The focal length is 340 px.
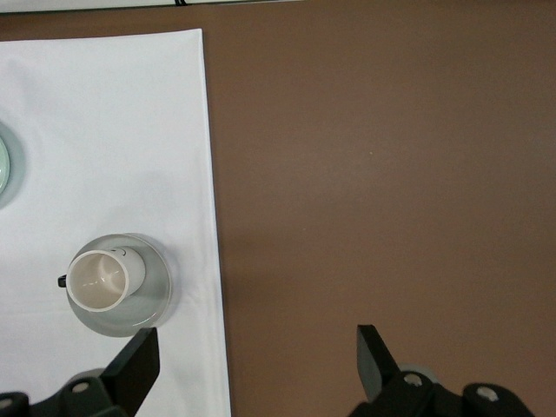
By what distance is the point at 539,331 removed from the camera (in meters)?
0.610

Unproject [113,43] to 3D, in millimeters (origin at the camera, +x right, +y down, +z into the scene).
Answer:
(-292, -292, 583)

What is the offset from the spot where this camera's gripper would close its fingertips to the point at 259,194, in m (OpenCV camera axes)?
(-0.026, -0.088, 0.435)

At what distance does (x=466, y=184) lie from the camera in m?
0.599

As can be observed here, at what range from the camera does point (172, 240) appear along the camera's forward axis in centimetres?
60.2

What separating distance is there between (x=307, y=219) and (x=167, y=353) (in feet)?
1.166

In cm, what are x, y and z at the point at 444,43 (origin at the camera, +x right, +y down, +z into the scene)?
(28.9, -29.4, 58.6)

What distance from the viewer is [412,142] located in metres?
0.596

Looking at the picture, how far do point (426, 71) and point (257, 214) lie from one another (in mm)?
391

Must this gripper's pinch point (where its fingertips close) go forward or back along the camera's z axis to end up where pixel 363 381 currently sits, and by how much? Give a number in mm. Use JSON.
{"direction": "back", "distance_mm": 28}

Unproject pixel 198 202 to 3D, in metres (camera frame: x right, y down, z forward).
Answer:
(-0.145, -0.013, 0.598)

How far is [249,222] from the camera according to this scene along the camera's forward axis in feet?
1.973

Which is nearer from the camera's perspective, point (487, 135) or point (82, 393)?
point (82, 393)

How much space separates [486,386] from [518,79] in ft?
2.203

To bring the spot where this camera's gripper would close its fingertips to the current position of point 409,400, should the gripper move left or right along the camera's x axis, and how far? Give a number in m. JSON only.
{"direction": "right", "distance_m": 0.047}

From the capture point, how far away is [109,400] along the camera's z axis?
0.100m

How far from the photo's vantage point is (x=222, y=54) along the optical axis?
58.6 centimetres

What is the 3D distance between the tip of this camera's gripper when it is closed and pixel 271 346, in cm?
48.6

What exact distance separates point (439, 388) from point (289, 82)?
1.843 feet

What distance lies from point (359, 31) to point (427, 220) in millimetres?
355

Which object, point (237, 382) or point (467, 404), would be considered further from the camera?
point (237, 382)

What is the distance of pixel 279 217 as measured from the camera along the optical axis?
0.601m

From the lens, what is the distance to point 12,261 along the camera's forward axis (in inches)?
23.80

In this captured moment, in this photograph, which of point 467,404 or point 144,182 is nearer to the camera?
point 467,404

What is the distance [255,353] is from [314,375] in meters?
0.115
